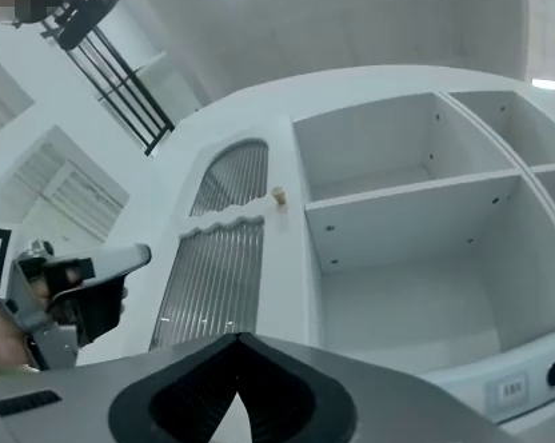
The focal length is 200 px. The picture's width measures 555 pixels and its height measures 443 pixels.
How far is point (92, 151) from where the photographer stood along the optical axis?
1014 millimetres

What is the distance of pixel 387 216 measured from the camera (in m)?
0.33

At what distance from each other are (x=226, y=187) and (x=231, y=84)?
4.69 m

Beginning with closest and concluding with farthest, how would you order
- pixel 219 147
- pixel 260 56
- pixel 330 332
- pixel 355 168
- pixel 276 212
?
pixel 276 212 → pixel 330 332 → pixel 219 147 → pixel 355 168 → pixel 260 56

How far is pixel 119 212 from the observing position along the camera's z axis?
1.78 meters

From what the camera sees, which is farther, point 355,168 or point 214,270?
point 355,168

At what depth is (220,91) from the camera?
11.542 feet

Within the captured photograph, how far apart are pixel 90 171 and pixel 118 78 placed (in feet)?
3.99

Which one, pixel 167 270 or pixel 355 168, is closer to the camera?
pixel 167 270

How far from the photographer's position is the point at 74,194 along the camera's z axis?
1.48 meters

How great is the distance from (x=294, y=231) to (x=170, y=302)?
0.23m

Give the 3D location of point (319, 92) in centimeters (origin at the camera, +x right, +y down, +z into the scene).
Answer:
(29.8, -84.2, 123.5)

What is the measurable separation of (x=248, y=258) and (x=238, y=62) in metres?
4.76

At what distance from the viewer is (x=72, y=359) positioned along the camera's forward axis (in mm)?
95

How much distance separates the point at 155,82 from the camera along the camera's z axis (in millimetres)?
2709

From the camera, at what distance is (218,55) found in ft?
11.15

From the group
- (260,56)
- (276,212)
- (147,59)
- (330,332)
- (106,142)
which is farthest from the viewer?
(260,56)

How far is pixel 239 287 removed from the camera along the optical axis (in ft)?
0.87

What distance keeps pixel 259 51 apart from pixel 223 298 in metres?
4.78

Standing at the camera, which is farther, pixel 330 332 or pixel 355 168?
pixel 355 168

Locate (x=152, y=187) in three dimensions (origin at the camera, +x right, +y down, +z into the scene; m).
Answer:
(-0.847, -0.249, 1.214)

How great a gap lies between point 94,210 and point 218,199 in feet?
7.64

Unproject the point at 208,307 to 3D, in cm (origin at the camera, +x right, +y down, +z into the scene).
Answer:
(-9.5, 12.3, 25.8)
